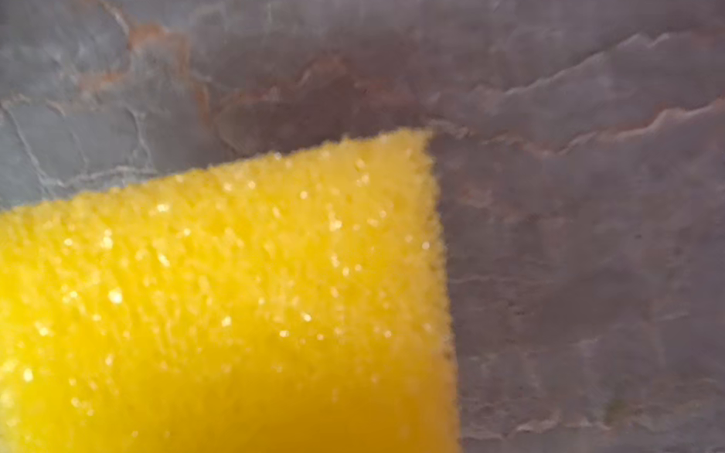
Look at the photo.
Tell me how far into the scene pixel x=569, y=395 sits, measured from the camera. Answer in m.

0.163m

I need the actual distance from pixel x=321, y=81 to pixel x=569, y=395, not the on-screen one. Answer in m.

0.111m

Estimate the real-world distance between pixel x=251, y=25 and pixel x=82, y=32. Answer in m.

0.045m

